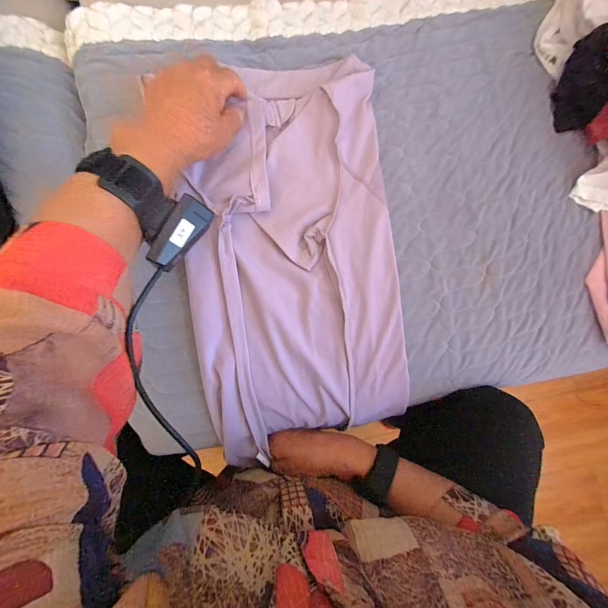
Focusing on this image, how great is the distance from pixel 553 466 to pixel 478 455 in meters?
0.730

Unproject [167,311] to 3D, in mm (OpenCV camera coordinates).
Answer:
(-155, 9, 322)

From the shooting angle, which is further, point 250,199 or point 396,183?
point 396,183

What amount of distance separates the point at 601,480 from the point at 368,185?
42.82 inches

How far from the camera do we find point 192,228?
0.256 metres

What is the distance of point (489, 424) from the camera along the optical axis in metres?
0.367

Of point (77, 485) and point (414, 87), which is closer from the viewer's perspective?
point (77, 485)

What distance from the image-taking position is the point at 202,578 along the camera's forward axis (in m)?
0.191

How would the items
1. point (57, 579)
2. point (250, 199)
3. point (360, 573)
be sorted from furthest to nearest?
1. point (250, 199)
2. point (360, 573)
3. point (57, 579)

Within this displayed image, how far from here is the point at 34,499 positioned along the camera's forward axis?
126 mm

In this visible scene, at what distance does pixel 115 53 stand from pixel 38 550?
1.509 ft

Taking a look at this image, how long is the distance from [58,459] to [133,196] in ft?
0.585

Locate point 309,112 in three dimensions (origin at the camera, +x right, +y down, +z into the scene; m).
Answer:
(0.006, -0.223, 0.330)

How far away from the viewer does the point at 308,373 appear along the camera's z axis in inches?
12.88

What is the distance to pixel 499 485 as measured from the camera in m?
0.345

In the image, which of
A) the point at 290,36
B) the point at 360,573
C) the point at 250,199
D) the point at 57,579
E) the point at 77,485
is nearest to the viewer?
the point at 57,579

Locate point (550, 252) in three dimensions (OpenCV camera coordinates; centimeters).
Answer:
(32.1, -6.8, 37.0)

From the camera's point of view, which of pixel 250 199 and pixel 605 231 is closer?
pixel 250 199

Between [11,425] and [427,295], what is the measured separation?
370 millimetres

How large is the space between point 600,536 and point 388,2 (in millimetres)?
1367

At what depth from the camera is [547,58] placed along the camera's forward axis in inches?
15.49

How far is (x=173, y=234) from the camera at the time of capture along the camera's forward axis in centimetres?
24.8

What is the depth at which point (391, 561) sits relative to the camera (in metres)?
0.207
